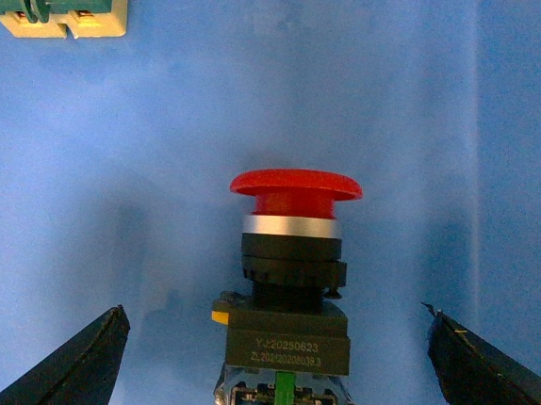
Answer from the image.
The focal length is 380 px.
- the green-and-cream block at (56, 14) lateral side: left
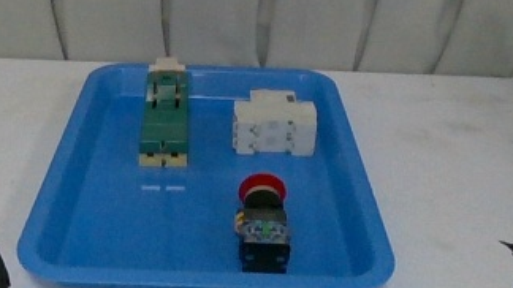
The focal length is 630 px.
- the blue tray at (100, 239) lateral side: left
